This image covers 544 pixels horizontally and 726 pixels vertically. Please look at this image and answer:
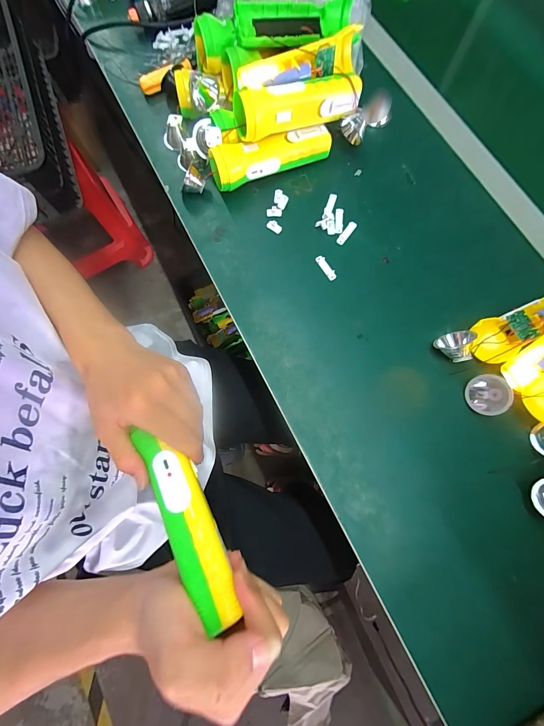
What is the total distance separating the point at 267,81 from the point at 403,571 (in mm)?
585

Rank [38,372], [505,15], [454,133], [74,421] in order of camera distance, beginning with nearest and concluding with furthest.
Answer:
[38,372], [74,421], [454,133], [505,15]

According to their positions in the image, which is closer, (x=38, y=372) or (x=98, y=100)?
(x=38, y=372)

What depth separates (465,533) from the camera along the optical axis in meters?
0.319

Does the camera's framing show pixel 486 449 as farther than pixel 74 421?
Yes

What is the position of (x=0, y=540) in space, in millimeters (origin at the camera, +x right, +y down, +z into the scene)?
(-195, 127, 212)

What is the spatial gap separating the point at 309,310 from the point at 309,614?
2.978 ft

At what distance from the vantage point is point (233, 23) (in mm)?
379

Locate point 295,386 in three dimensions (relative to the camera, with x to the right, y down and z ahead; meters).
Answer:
(0.028, 0.029, 0.354)

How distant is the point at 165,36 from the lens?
48.6 cm

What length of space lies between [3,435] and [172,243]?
1248mm

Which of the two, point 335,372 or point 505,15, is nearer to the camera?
point 335,372

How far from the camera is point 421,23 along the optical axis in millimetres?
694

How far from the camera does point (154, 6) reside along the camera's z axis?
0.469 metres

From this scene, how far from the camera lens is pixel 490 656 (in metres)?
0.294

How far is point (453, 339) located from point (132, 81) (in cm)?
61.8

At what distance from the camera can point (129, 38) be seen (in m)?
0.486

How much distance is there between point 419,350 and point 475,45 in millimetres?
979

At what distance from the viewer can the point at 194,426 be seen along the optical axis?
25.3 centimetres

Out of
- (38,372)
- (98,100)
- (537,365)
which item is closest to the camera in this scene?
(38,372)

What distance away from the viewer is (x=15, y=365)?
0.716 ft

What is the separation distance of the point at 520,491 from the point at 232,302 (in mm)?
390

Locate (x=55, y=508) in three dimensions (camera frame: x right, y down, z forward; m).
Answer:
(-0.187, 0.125, 0.254)
